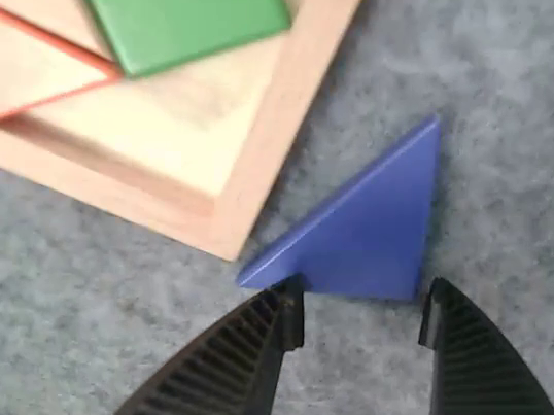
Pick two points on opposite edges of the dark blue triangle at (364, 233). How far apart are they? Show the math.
Actual span ≈ 3.3 cm
Edge pixels: (332, 195), (415, 295)
Span in pixels = √((415 − 332)² + (295 − 195)²) = 130 px
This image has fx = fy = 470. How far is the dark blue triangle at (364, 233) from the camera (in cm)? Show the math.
Depth = focal length × actual span ÷ span in pixels = 470 × 3.3 ÷ 130 = 11.9 cm
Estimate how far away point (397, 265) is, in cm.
11.5
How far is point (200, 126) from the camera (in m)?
0.11
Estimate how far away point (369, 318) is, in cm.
13.2
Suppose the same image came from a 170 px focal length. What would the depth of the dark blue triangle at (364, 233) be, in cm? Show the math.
Depth = focal length × actual span ÷ span in pixels = 170 × 3.3 ÷ 130 = 4.3 cm
